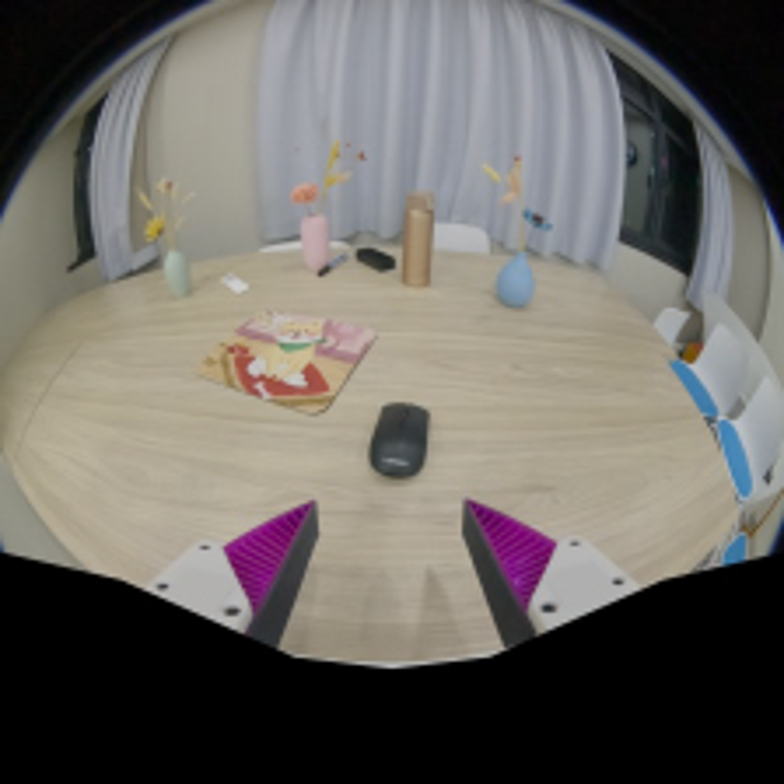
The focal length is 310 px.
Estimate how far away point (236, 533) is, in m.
0.25
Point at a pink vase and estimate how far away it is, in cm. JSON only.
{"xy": [313, 229], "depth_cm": 64.0}
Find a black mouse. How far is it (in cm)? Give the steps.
Position in the image: (397, 446)
Edge pixels: (375, 434), (423, 444)
Size in pixels = sqrt((423 - 375)**2 + (444 - 434)**2) = 49 px
Actual size ~ 5.1 cm
Depth = focal length * actual size / size in pixels = 310 * 5.1 / 49 = 32.3 cm
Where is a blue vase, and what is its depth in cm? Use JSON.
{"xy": [516, 285], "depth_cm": 56.9}
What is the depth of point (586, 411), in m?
0.40
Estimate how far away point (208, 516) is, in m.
0.26
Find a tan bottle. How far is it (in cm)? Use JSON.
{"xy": [418, 236], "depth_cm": 58.1}
